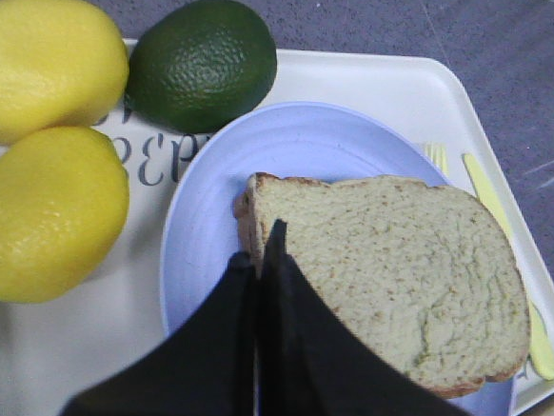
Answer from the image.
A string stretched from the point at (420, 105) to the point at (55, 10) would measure 29.3 cm.
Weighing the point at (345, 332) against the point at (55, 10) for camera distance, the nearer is the point at (345, 332).
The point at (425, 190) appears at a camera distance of 25.9 cm.
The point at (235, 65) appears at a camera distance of 23.4 cm.
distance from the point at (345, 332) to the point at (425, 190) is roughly 19.0 cm
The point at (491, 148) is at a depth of 43.0 cm.
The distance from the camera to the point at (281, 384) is 8.3 cm.
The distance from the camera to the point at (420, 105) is 39.2 cm.
